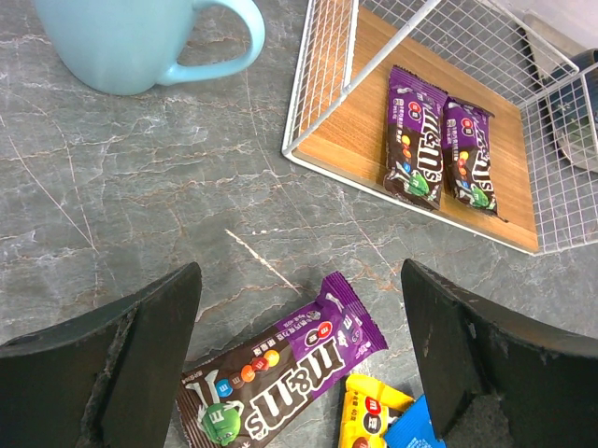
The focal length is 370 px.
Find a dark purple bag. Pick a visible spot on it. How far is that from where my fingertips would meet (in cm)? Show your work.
Where the fingertips would meet: at (300, 271), depth ≈ 14.9 cm
Dark purple bag: at (280, 372), depth ≈ 20.9 cm
Ahead = object depth − fingertip depth = 20.9 − 14.9 = 6.0 cm
Right of the fingertips ≈ -1.2 cm
Down from the fingertips ≈ 6.6 cm
Straight-line distance = √(ahead² + right² + down²) = √(6.0² + (-1.2)² + 6.6²) = 9.0 cm
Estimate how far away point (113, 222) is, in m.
0.208
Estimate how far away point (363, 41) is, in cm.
34.0
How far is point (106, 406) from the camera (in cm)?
7.9
